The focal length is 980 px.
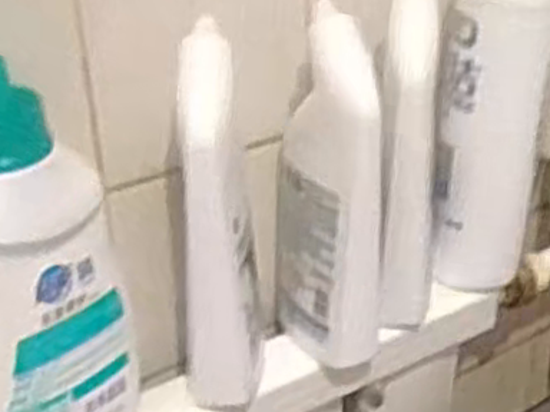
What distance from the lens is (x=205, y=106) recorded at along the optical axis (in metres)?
0.547

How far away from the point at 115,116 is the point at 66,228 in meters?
0.092

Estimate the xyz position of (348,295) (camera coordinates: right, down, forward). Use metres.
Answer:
(0.048, 0.059, 0.638)

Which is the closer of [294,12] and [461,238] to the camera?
[294,12]

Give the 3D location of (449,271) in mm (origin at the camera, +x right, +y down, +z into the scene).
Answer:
(133, 50, 743)

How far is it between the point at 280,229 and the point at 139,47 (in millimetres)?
173

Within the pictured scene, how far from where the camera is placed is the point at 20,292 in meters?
0.535

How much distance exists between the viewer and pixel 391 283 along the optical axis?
67.6 cm

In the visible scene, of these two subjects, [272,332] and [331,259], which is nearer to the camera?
[331,259]

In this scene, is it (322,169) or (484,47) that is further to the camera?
(484,47)

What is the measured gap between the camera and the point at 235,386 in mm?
636

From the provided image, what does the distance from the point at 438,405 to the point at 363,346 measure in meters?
0.176

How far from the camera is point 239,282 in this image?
60.7 cm

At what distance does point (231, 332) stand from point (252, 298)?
0.092 ft

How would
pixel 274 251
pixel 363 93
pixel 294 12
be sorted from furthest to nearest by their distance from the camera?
pixel 274 251 > pixel 294 12 > pixel 363 93

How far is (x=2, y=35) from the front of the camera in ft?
1.787

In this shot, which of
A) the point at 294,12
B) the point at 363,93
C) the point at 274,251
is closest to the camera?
the point at 363,93

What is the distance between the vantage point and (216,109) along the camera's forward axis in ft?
1.805

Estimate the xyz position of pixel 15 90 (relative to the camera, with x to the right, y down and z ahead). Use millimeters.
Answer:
(-132, -58, 516)

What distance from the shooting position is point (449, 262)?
2.429ft

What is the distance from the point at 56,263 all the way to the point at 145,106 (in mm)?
122

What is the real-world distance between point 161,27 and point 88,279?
0.515ft

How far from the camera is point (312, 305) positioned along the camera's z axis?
65.9cm
